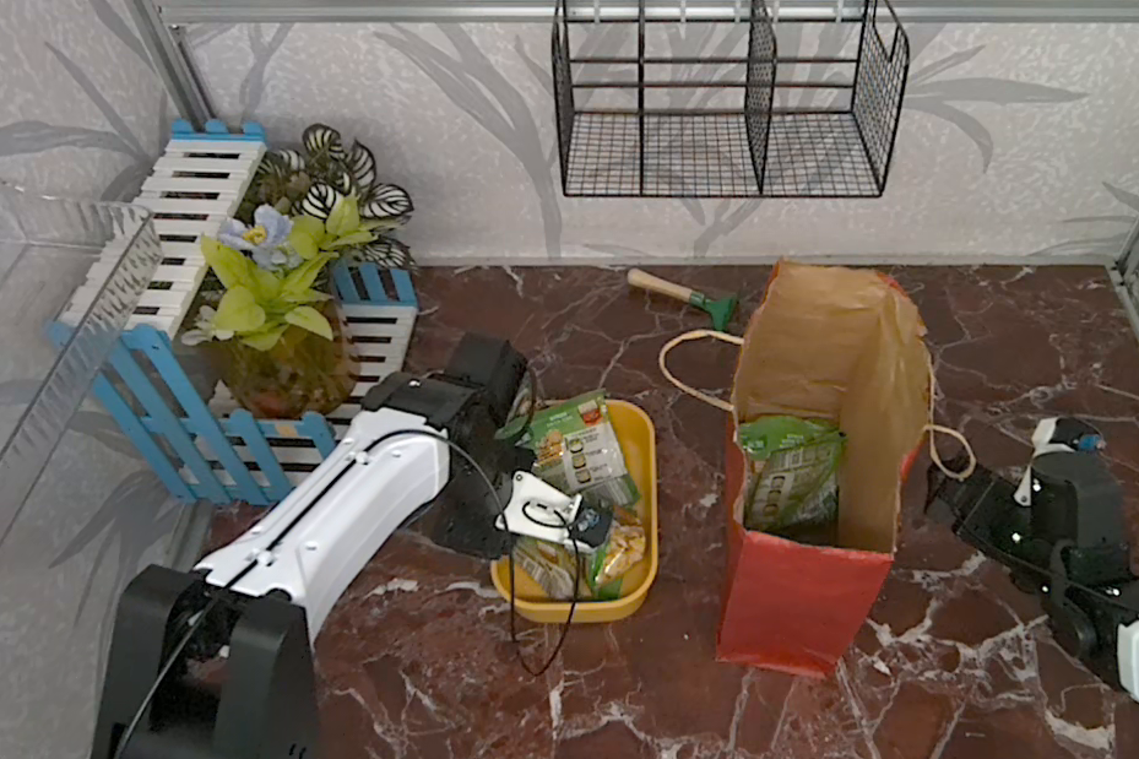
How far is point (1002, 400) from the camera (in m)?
1.099
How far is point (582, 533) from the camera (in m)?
0.772
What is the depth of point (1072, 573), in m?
0.681
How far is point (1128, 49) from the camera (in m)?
1.036
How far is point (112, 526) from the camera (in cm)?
92.6
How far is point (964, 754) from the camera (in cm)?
83.5
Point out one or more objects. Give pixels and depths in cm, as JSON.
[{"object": "potted artificial plant", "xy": [278, 313], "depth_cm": 85.1}]
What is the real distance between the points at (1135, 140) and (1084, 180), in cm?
7.9
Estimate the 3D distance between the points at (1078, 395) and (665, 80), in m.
0.631
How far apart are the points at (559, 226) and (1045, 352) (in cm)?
65.6
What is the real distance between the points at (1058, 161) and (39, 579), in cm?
121.6
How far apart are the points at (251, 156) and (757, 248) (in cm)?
64.7
